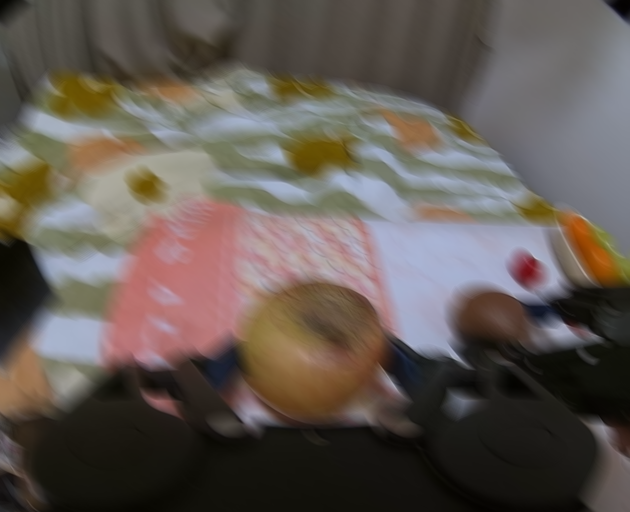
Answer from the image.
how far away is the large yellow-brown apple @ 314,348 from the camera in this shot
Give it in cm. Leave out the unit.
11.2
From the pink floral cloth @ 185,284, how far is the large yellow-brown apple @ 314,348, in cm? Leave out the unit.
11.8
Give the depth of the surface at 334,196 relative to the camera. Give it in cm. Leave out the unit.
49.0
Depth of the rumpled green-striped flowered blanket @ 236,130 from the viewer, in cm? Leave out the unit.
64.1
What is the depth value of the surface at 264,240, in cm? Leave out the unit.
22.9
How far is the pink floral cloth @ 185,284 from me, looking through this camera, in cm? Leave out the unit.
18.8
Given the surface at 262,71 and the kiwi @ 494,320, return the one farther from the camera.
surface at 262,71
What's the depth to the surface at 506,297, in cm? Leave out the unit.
18.3
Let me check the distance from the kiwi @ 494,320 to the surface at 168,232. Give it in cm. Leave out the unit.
25.3
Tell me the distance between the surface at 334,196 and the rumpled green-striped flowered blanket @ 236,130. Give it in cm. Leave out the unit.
34.7
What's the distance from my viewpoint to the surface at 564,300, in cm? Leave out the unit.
16.1
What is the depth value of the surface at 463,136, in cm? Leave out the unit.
87.6
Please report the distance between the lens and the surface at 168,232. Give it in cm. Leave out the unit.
21.5
